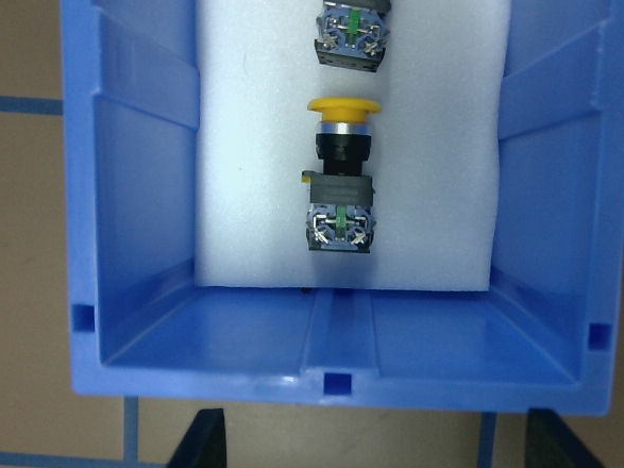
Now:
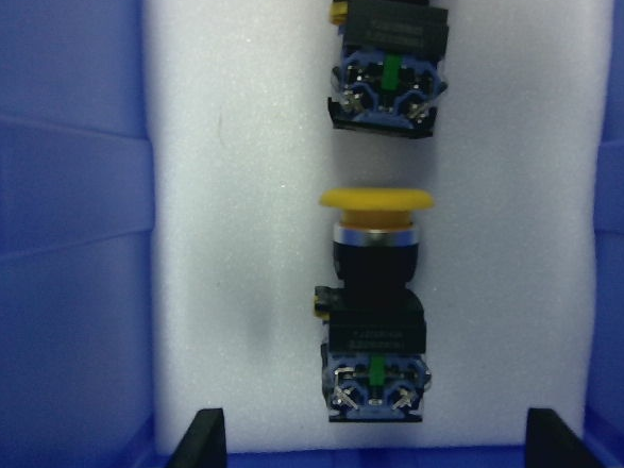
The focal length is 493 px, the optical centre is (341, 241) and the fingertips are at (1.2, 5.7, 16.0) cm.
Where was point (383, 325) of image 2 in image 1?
[345, 186]
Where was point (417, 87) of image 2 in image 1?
[370, 32]
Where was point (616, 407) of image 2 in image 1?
[512, 266]
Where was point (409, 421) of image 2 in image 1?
[361, 252]
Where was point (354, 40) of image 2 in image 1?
[330, 1]
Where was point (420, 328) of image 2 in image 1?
[369, 189]
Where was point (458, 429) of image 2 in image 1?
[401, 276]
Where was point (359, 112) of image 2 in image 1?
[333, 47]
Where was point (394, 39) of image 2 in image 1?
[356, 1]
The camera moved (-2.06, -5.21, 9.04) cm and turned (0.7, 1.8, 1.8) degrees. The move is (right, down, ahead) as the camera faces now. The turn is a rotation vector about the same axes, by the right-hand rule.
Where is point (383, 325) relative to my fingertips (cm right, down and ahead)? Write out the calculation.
Match in image 1: (345, 186)
Lens distortion: small
Without the rotation = (345, 186) rotated by (-0.7, -1.8, -1.8) degrees = (328, 192)
Shift in y = 192 − 325 = -133 px
Pixels from centre = 192 − 241 = -49 px
Depth = (focal length × move down − pixels from centre × move ahead) / shift = (493 × (-5.21) − (-49) × 9.04) / (-133) = (-2568.53 − (-442.96)) / (-133) = -2125.57 / (-133) = 16.0 cm
Right of the camera = (x − centre x) × depth / focal length = (383 − 341) × 16.0 / 493 = 1.4 cm
Down from the camera = (y − centre y) × depth / focal length = (325 − 241) × 16.0 / 493 = 2.7 cm
From the fingertips = (right, down, depth) − fingertips = (1.4, 2.7, 16.0) − (1.2, 5.7, 16.0) = (0.2, -3.0, 0.0) cm
Between the fingers? no
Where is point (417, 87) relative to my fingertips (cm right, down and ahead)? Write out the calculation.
Match in image 1: (370, 32)
Lens distortion: small
Without the rotation = (370, 32) rotated by (-0.7, -1.8, -1.8) degrees = (348, 39)
Shift in x = 348 − 417 = -69 px
Pixels from centre = 348 − 341 = 7 px
Depth = (focal length × move right − pixels from centre × move ahead) / shift = (493 × (-2.06) − 7 × 9.04) / (-69) = (-1015.58 − 63.28) / (-69) = -1078.86 / (-69) = 15.6 cm
Right of the camera = (x − centre x) × depth / focal length = (417 − 341) × 15.6 / 493 = 2.4 cm
Down from the camera = (y − centre y) × depth / focal length = (87 − 241) × 15.6 / 493 = -4.9 cm
From the fingertips = (right, down, depth) − fingertips = (2.4, -4.9, 15.6) − (1.2, 5.7, 16.0) = (1.2, -10.6, -0.4) cm
Between the fingers? no
